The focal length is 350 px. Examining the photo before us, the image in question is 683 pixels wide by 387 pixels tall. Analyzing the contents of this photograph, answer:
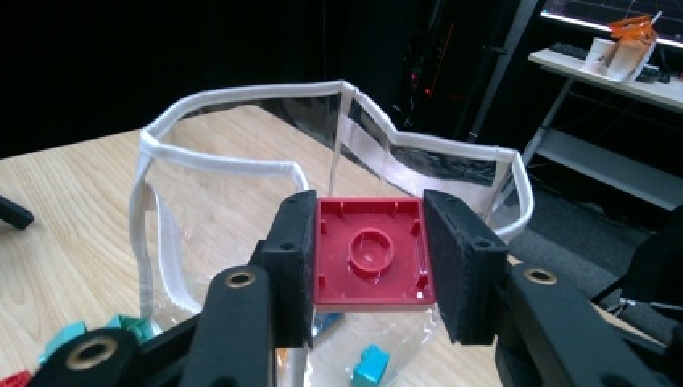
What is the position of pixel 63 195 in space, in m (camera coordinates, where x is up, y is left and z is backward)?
(-0.003, 0.354, -0.443)

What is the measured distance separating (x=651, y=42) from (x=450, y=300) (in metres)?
1.486

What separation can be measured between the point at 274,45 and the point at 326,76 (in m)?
0.270

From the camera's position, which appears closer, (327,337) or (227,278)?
(227,278)

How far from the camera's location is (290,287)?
73mm

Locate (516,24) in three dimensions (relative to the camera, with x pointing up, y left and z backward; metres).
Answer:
(0.848, -0.882, -1.750)

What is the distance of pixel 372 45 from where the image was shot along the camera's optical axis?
5.024 ft

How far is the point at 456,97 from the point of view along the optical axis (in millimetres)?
1964

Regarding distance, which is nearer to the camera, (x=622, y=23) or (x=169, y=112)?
(x=169, y=112)

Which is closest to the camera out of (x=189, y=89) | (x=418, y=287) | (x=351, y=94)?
(x=418, y=287)

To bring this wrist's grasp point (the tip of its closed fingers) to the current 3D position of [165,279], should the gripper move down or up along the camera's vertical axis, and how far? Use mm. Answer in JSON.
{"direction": "down", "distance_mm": 44}

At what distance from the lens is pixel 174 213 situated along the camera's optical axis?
236mm

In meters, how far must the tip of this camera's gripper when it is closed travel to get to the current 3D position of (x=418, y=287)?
0.028

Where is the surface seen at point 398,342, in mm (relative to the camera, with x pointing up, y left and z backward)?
(-152, -59, -357)

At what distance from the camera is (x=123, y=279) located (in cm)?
36.1

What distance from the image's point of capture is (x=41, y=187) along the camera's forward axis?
1.466 feet

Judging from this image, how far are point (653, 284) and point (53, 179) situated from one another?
1.155 metres

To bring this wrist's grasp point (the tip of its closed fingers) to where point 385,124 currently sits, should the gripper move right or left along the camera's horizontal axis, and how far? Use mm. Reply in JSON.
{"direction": "right", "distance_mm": 28}

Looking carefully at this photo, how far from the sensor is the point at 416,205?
112 millimetres

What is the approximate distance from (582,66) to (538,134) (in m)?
0.478

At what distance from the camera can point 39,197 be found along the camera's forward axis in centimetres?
43.3

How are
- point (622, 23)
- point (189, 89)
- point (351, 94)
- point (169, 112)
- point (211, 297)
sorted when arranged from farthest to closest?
point (189, 89)
point (622, 23)
point (351, 94)
point (169, 112)
point (211, 297)

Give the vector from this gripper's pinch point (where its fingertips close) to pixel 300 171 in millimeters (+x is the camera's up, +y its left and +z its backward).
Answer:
(20, 35, -111)

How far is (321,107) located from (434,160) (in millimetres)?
121

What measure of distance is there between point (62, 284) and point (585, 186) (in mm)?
2238

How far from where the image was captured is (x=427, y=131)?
215.3 centimetres
